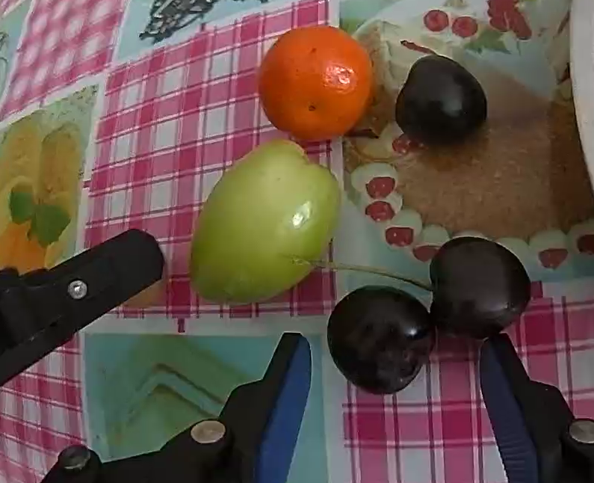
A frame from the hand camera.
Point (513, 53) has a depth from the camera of 13cm.
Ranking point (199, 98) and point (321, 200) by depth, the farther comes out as point (199, 98).
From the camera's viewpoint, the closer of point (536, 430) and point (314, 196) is point (536, 430).
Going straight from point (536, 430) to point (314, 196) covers 8cm.
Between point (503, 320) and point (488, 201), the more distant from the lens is point (488, 201).
